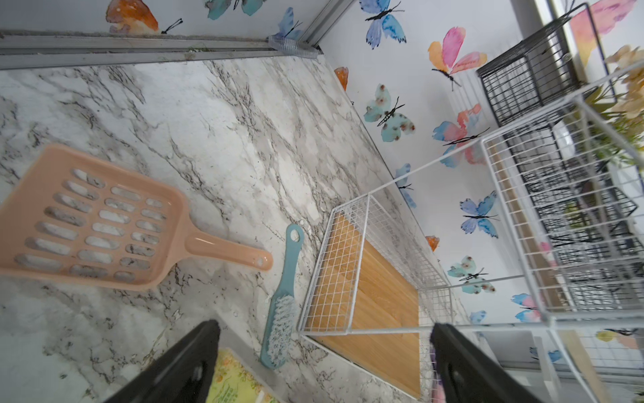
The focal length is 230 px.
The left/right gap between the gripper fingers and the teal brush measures 48 millimetres to the left.
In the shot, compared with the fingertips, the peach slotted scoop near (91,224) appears higher.
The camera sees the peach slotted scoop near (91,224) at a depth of 170 millimetres.
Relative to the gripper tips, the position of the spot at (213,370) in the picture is lower.
